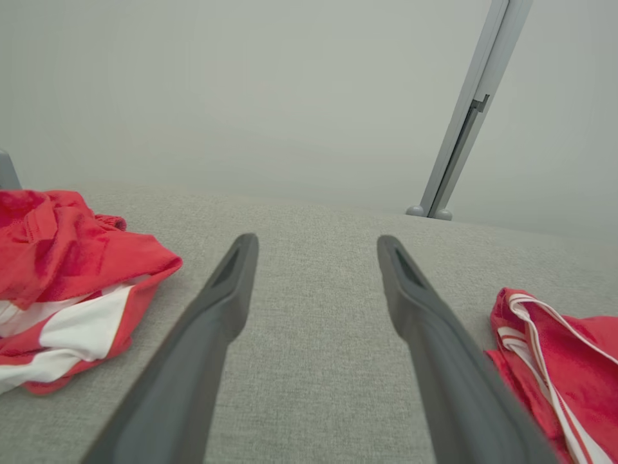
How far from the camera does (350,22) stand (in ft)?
1.77

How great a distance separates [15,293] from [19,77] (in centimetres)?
71.2

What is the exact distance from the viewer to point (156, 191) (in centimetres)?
41.7

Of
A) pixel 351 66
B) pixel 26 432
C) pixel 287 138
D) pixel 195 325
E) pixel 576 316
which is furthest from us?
pixel 287 138

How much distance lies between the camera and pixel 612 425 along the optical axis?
0.18 metres

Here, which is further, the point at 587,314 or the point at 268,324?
the point at 587,314

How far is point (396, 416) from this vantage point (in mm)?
193

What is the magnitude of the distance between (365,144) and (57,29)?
62.6cm

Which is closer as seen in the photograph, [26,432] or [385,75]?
[26,432]

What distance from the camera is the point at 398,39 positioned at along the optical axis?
0.55 meters

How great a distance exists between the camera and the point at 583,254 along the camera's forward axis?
39.3 centimetres

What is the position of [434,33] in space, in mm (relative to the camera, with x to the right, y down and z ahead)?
(225, -357, 537)

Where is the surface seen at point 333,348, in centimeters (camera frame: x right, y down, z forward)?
(1.8, 8.4, 22.9)

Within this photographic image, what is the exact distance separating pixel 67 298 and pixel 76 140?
657mm

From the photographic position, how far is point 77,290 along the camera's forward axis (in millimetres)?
207

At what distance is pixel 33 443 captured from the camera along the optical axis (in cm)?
16.6

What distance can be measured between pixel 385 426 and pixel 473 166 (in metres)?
0.63

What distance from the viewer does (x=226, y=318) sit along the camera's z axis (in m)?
0.08

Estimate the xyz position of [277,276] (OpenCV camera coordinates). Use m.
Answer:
(-0.027, 0.039, 0.287)

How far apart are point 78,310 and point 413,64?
0.62 m

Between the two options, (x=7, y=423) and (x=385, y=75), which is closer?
(x=7, y=423)

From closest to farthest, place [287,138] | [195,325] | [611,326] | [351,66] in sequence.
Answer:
[195,325], [611,326], [351,66], [287,138]

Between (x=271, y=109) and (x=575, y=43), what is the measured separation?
22.87 inches
